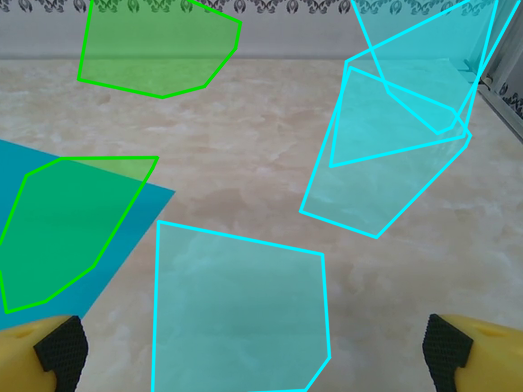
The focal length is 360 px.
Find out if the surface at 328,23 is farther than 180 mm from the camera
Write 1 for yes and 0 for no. 1
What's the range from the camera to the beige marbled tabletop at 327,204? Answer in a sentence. Looking through the camera, the beige marbled tabletop at 327,204 is about 250 mm away.
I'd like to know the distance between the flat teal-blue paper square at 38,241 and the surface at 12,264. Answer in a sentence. A straight line from the flat teal-blue paper square at 38,241 to the surface at 12,264 would be 19 mm long.
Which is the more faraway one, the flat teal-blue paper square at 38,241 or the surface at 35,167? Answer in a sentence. For the flat teal-blue paper square at 38,241 versus the surface at 35,167, the deeper object is the surface at 35,167.
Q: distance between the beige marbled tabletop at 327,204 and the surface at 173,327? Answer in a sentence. As the crow flies, the beige marbled tabletop at 327,204 to the surface at 173,327 is 130 mm.
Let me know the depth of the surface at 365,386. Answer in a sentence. The distance between the lens and the surface at 365,386 is 169 mm.
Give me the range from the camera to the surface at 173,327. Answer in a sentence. The surface at 173,327 lies at roughly 185 mm from the camera.
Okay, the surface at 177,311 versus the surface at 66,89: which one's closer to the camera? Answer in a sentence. In this photo, of the surface at 177,311 and the surface at 66,89, the one closer to the camera is the surface at 177,311.
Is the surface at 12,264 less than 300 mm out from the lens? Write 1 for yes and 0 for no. 1
